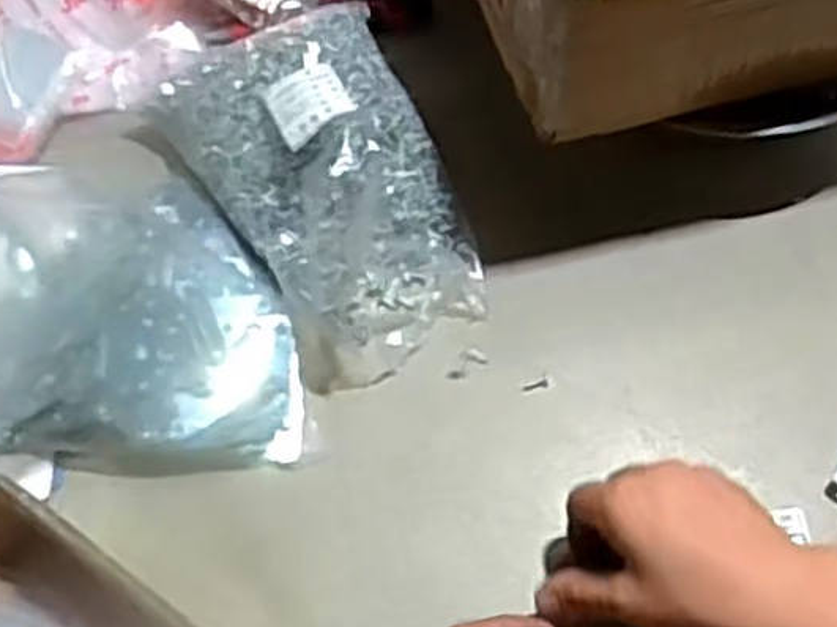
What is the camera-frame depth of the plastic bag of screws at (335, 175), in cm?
65.0
